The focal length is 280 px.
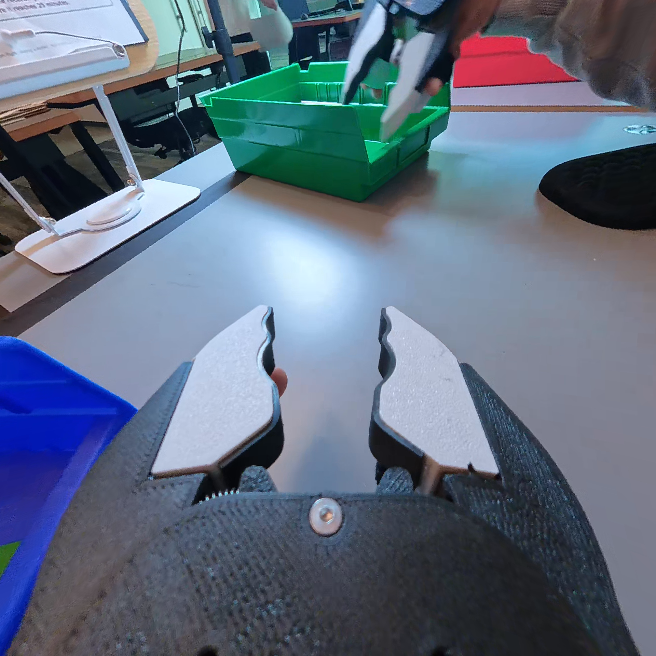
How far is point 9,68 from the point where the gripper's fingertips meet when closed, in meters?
0.385

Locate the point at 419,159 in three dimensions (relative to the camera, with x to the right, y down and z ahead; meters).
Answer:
(0.138, -0.253, 0.413)

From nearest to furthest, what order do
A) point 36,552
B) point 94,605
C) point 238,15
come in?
point 94,605 < point 36,552 < point 238,15

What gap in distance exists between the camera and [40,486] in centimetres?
17.0

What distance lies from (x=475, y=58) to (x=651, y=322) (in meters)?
0.684

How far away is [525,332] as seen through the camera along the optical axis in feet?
0.663

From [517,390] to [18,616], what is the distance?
250 millimetres

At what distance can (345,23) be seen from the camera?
8.157 feet

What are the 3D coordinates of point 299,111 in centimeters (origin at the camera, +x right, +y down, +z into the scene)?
(-3.1, -24.1, 30.7)

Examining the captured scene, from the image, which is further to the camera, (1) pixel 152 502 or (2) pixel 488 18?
(2) pixel 488 18

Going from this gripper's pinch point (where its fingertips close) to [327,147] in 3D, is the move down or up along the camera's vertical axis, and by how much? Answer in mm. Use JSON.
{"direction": "up", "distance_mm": 200}

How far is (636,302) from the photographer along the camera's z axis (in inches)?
8.11

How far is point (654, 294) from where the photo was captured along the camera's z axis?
0.685ft

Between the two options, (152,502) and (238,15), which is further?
(238,15)

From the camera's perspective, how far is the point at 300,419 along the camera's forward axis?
181 millimetres

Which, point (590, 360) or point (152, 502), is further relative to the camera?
point (590, 360)

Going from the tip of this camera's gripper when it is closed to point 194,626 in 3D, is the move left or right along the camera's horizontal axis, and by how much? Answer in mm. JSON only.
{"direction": "left", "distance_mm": 18}

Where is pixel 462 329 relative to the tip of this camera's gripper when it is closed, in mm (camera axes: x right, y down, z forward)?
(103, 10, 66)

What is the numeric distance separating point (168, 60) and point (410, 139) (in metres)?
2.092

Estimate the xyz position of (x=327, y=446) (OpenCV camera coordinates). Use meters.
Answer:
(0.000, 0.072, 0.168)

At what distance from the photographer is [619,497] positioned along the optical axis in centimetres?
13.6

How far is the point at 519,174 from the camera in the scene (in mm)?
349

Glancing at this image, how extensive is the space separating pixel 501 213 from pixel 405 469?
0.328 meters

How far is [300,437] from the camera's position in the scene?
17.3 centimetres

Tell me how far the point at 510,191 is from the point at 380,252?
188 millimetres

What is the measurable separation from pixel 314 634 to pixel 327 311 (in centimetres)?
20.9

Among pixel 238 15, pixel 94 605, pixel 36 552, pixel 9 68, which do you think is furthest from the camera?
pixel 238 15
